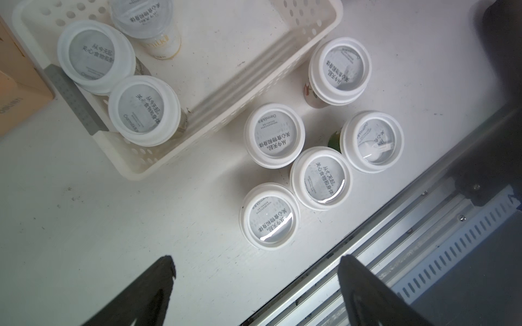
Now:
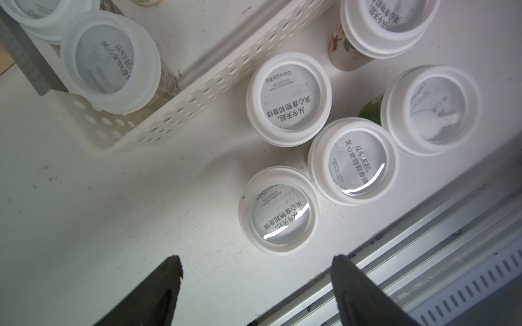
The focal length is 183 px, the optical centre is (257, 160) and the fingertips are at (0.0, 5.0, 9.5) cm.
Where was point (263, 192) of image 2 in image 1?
[257, 202]
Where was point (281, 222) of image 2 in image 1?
[271, 225]
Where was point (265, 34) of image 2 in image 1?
[257, 91]
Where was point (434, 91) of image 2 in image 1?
[374, 128]
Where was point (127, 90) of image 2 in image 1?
[158, 130]
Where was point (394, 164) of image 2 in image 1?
[349, 179]
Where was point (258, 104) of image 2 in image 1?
[252, 138]
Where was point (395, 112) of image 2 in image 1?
[348, 143]
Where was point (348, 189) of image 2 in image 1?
[320, 199]
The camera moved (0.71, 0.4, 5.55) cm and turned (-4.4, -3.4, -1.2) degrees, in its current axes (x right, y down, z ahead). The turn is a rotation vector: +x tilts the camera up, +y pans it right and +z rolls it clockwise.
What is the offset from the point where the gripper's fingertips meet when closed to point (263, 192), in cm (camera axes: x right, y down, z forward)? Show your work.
Same point in image 1: (257, 202)
Lens distortion: small
Without the rotation = (257, 202) rotated by (4.4, 3.4, 1.2) degrees = (267, 188)
Shift in x = 267 − 263 = 4 px, too small to triangulate
Depth ≈ 15.2 cm
Right of the camera ≈ 0.5 cm
Down from the camera ≈ 2.5 cm
Offset = (right, down, depth) − fingertips = (0.5, 2.5, 15.2) − (0.0, 5.0, 9.5) = (0.5, -2.5, 5.7) cm
Between the fingers? no
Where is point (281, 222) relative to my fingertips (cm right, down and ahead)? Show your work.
Same point in image 1: (271, 225)
Lens distortion: small
Without the rotation = (271, 225) rotated by (4.4, 3.4, 1.2) degrees = (280, 210)
Shift in y = 210 − 222 = -12 px
Pixels from centre = 210 − 160 = 50 px
Depth = (focal length × move down − pixels from centre × move ahead) / shift = (183 × 0.4 − 50 × 5.55) / (-12) = (73.2 − 277.5) / (-12) = -204.3 / (-12) = 17.0 cm
Right of the camera ≈ 2.2 cm
Down from the camera ≈ 5.4 cm
Offset = (right, down, depth) − fingertips = (2.2, 5.4, 17.0) − (0.0, 5.0, 9.5) = (2.2, 0.4, 7.5) cm
Between the fingers? no
